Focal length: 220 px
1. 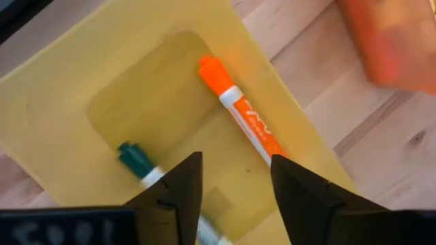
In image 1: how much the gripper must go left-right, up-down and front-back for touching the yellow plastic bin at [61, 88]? 5.1 inches left / 1.0 inches up / 2.6 inches forward
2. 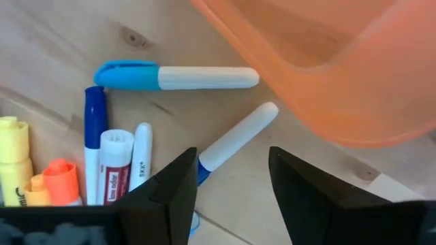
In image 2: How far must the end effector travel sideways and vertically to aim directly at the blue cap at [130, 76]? 2.2 inches left / 1.5 inches up
